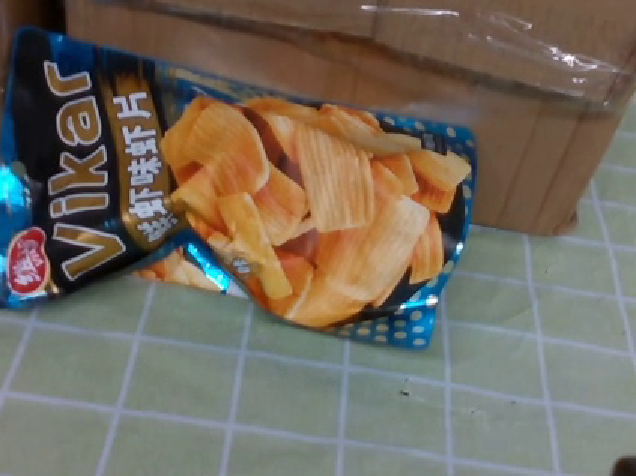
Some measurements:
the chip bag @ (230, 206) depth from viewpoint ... 16 inches
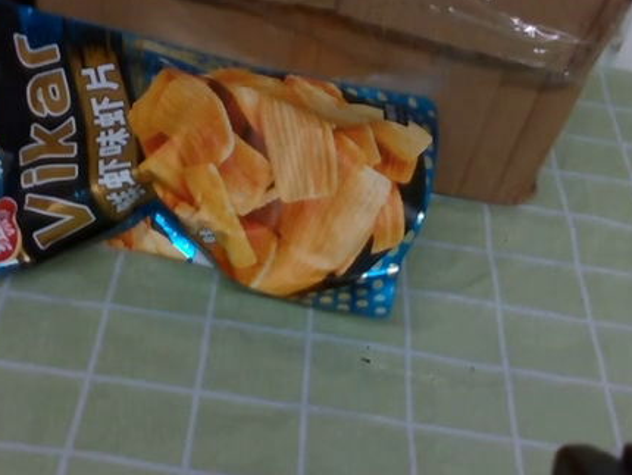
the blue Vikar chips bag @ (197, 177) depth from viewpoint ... 16 inches
